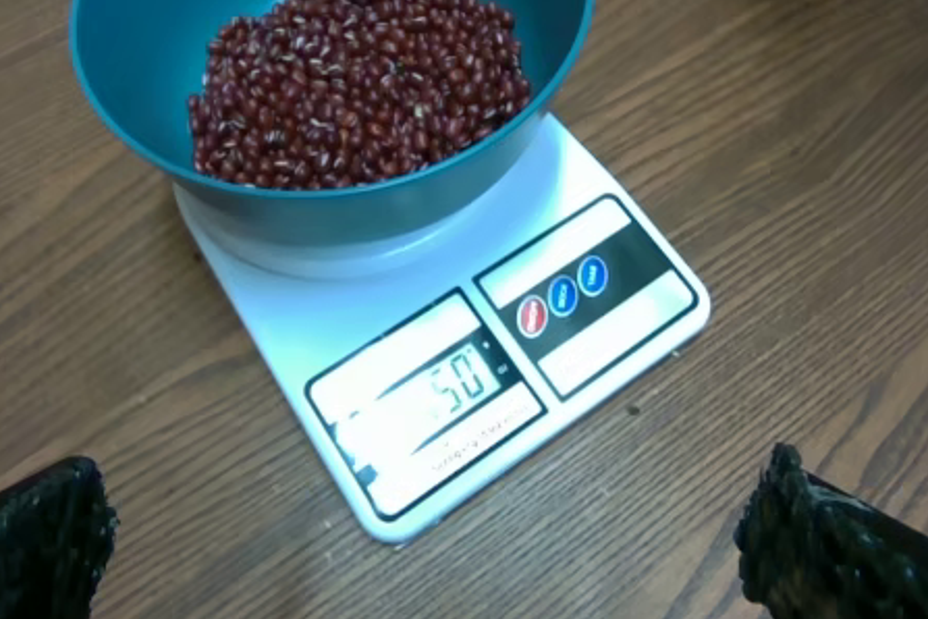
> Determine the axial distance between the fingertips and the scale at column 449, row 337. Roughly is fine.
14 centimetres
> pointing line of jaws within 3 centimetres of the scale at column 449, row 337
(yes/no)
no
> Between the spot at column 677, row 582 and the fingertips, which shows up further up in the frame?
the fingertips
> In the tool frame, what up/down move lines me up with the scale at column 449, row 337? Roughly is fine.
down: 6 centimetres
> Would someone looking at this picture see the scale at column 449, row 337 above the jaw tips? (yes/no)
yes
